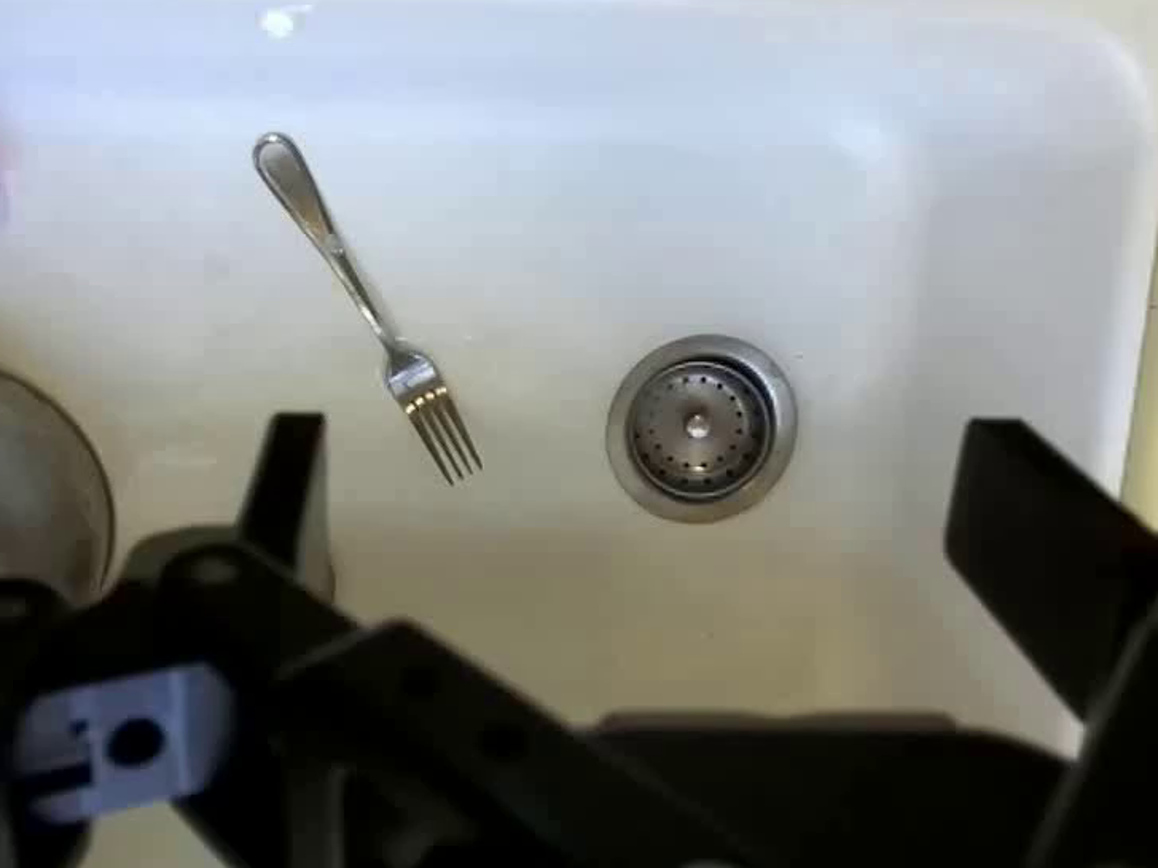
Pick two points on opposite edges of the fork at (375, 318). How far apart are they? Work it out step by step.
Actual size ≈ 22.0 cm
Edge pixels: (262, 135), (471, 473)
Size in the image = √((471 − 262)² + (473 − 135)²) = 397 px
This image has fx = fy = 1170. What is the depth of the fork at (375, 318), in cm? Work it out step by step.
Depth = focal length × actual size / size in the image = 1170 × 22.0 / 397 = 64.8 cm
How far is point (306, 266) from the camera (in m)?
0.637
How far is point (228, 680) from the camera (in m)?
0.106
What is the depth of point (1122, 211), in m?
0.524
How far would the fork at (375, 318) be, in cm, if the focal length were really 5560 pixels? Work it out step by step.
Depth = focal length × actual size / size in the image = 5560 × 22.0 / 397 = 308.1 cm
